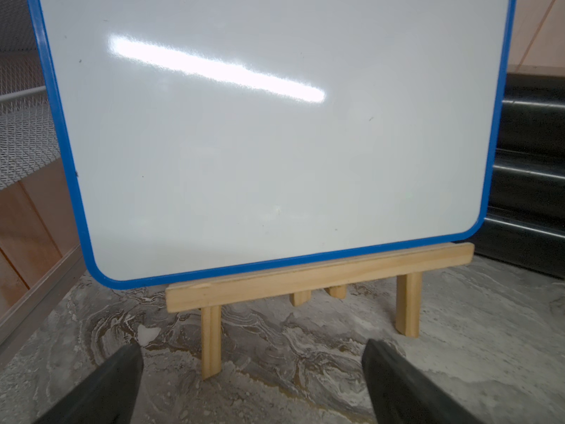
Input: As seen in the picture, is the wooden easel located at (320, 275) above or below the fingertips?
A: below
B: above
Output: B: above
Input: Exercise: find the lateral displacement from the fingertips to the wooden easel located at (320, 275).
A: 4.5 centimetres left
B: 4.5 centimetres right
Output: B: 4.5 centimetres right
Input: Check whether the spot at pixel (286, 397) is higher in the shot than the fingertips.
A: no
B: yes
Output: A: no
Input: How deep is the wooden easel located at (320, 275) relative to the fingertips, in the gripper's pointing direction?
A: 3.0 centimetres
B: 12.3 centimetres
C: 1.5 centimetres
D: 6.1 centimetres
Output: D: 6.1 centimetres
